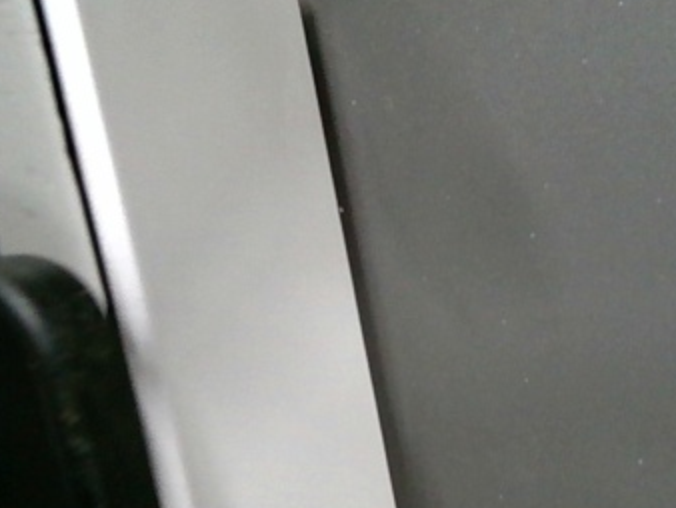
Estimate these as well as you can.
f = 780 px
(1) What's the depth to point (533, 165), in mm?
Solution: 242 millimeters
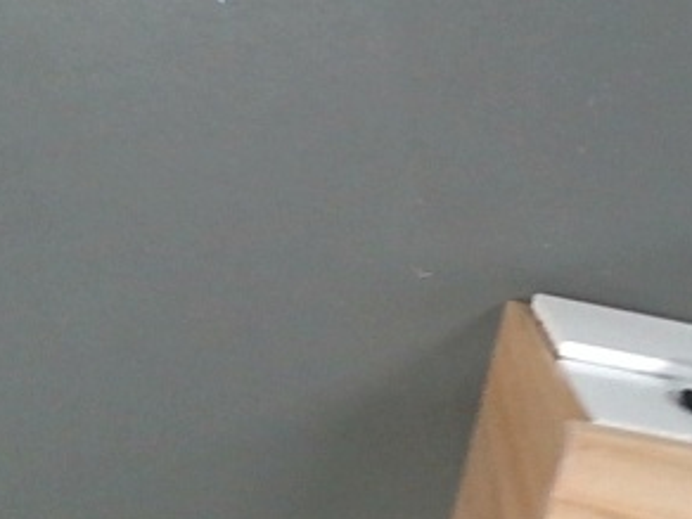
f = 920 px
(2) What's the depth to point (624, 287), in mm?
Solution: 575 millimeters
